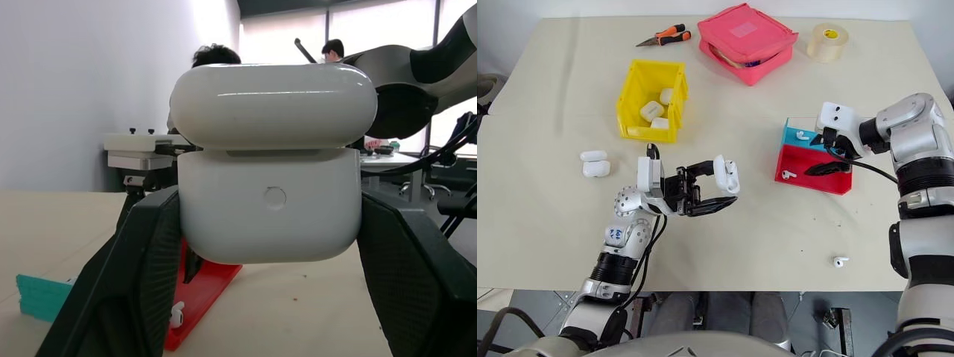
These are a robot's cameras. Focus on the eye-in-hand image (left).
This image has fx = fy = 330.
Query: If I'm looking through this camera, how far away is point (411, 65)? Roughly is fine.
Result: About 29 cm.
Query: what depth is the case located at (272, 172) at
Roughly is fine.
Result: The depth is 9 cm.
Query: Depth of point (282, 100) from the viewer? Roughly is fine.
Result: Depth: 8 cm.
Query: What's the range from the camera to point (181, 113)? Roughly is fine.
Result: Roughly 8 cm from the viewpoint.
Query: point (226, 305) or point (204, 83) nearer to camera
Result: Point (204, 83) is closest.
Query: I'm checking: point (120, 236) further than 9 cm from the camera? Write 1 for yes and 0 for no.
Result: 0
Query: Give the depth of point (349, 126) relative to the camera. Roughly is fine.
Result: The depth is 8 cm.
